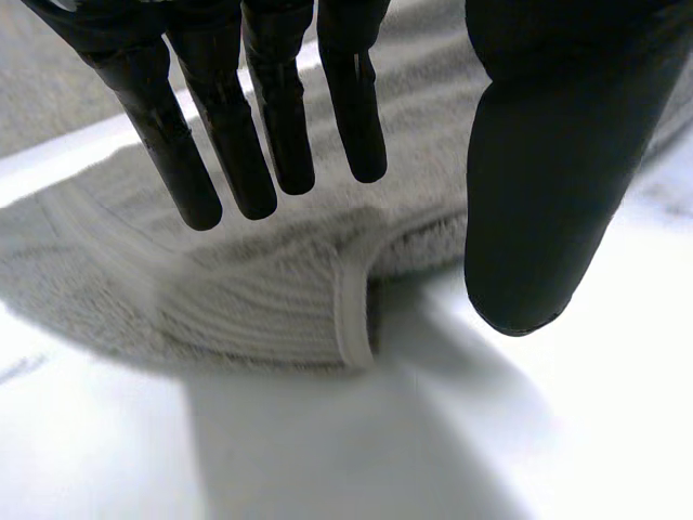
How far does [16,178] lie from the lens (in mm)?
495

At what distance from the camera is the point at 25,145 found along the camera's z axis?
0.613m

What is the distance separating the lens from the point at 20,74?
577mm

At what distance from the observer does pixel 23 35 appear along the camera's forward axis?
1.839ft

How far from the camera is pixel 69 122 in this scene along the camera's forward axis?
0.625 metres

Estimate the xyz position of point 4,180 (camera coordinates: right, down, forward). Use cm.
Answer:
(-40.9, -9.9, 50.3)

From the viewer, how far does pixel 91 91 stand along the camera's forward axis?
0.619 meters

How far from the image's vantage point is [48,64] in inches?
23.00

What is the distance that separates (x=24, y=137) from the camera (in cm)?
60.9

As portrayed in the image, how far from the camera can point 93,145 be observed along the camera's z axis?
0.517 metres
